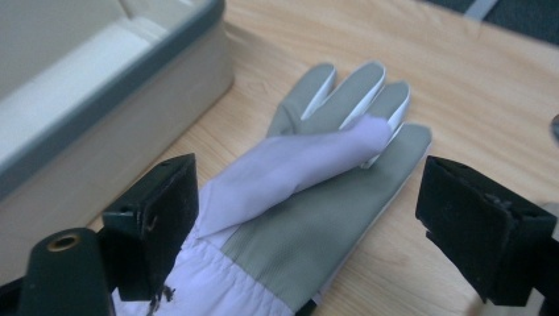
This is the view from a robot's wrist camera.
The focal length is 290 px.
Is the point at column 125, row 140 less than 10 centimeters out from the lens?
no
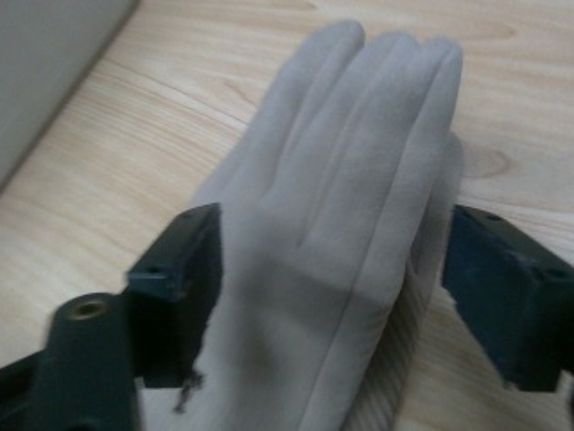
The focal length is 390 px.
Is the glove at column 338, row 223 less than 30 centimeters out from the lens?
yes
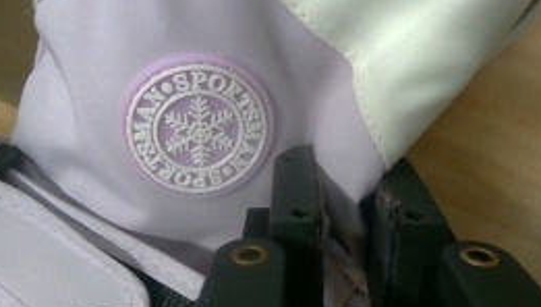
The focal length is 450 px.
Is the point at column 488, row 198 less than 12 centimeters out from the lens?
no
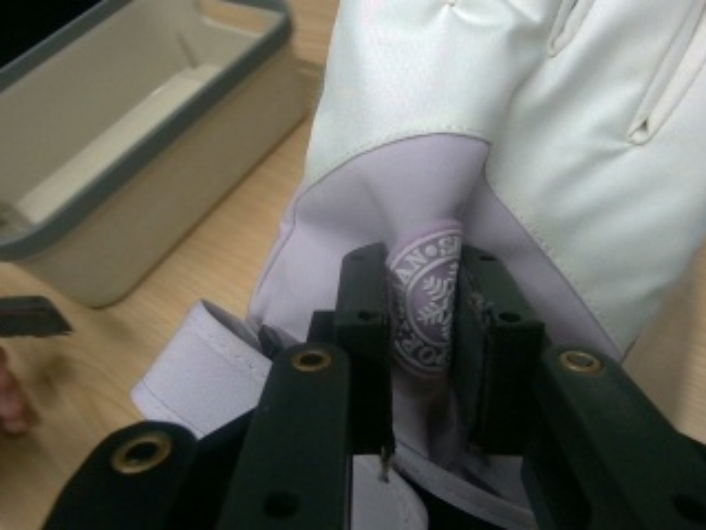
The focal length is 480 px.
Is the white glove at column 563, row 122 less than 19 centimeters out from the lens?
yes
